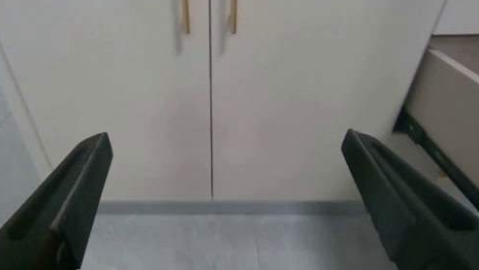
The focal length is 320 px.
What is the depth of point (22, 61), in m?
0.615
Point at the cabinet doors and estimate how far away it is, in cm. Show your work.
Pixel: (207, 74)
Opposite edges: (19, 88), (209, 88)
Size in pixels = 209 - 19 = 190 px
Physical size ≈ 39.6 cm
Distance = focal length · physical size / size in pixels = 320 · 39.6 / 190 = 66.7 cm
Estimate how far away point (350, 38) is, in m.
0.570
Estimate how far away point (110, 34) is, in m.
0.578
